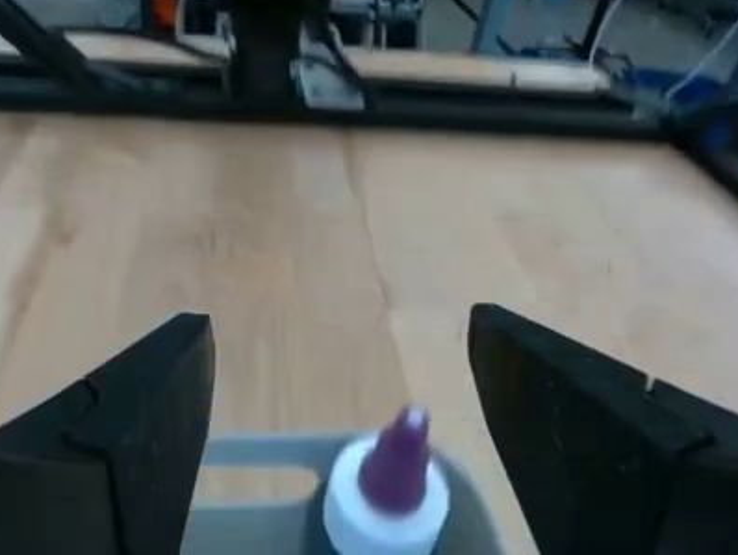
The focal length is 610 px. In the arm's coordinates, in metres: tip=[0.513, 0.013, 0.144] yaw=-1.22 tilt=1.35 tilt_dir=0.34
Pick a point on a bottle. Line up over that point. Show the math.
Bottle: at (384, 516)
Going straight down, the gripper lands at: (318, 487)
Gap right in the image: about 0.015 m
Gap up in the image: about -0.006 m
Image right, in the arm's axes = (cos(yaw), sin(yaw)) = (cos(-1.22), sin(-1.22)) = (0.344, -0.939)
Image up, in the arm's axes = (-sin(yaw), cos(yaw)) = (0.939, 0.344)
Move = gap right * image right + gap up * image up = 0.015 * (0.344, -0.939) + (-0.006) * (0.939, 0.344) = (0.000, -0.016) m
New position = tip + move = (0.513, 0.013) + (0.000, -0.016) = (0.513, -0.003) m
Length of the move = sqrt(0.000^2 + (-0.016)^2) = 0.016 m
Lined up before the move (within 0.02 m)? 0.016 < 0.02, so yes
